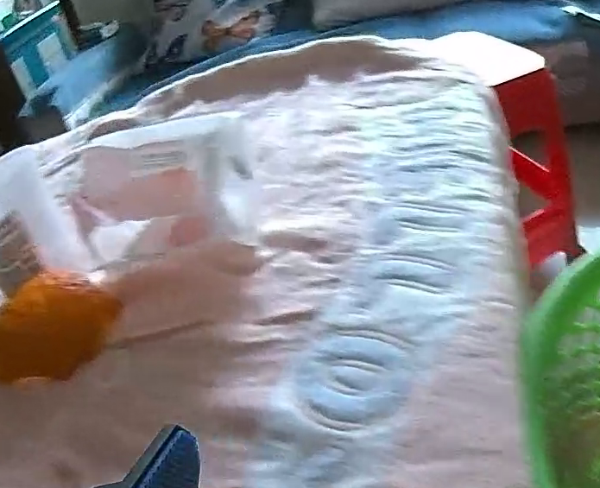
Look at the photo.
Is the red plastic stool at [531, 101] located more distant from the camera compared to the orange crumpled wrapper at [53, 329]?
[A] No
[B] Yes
[B]
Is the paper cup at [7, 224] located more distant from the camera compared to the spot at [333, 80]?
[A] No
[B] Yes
[A]
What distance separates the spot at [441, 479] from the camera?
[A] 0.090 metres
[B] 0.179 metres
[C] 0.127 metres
[B]
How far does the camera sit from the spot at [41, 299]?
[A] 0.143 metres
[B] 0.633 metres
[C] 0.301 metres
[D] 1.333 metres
[C]
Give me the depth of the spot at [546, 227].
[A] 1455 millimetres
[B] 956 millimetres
[B]
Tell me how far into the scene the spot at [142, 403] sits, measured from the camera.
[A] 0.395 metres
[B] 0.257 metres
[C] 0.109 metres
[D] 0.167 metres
[B]
